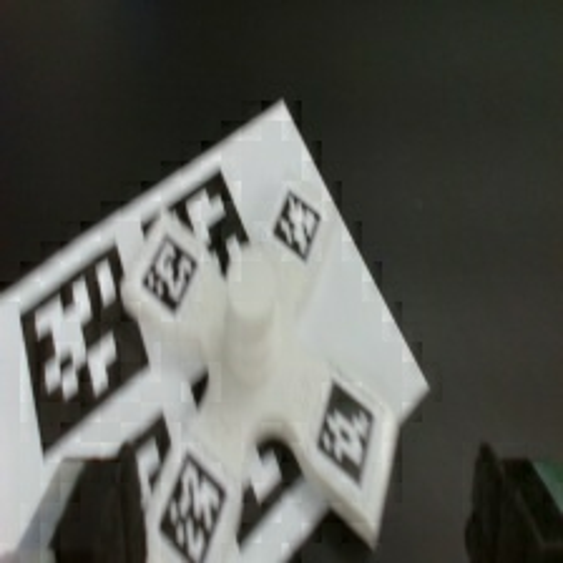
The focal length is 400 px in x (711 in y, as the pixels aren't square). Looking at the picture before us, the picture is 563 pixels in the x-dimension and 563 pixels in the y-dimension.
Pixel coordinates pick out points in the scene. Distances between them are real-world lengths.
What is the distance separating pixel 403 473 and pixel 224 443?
0.079 meters

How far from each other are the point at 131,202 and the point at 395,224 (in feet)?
0.488

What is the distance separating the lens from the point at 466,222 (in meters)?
0.229

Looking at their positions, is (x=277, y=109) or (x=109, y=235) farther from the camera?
(x=277, y=109)

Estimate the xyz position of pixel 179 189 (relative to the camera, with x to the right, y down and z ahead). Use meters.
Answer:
(-0.060, -0.028, 0.227)

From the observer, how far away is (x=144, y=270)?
19.1cm

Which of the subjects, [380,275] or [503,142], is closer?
[380,275]

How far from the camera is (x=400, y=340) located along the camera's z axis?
0.200 metres

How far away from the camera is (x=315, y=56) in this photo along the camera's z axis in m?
0.274

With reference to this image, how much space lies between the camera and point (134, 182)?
0.748ft

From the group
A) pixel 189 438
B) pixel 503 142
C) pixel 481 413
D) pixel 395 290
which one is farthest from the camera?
pixel 503 142

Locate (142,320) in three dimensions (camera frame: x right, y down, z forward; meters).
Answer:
(-0.071, 0.012, 0.196)

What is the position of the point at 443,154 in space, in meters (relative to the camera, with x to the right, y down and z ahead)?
(0.098, -0.043, 0.246)

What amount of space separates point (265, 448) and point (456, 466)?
0.086m

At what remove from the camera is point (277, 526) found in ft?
0.544

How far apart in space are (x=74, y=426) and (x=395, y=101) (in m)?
0.213

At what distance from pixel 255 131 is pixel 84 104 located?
107 mm

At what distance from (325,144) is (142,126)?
11.3 centimetres

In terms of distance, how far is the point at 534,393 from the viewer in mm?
194

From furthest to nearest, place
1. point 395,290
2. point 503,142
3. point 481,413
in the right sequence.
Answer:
point 503,142 > point 395,290 > point 481,413

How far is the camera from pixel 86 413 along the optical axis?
0.588 ft

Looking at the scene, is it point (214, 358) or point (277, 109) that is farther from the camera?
point (277, 109)

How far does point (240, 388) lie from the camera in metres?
0.171
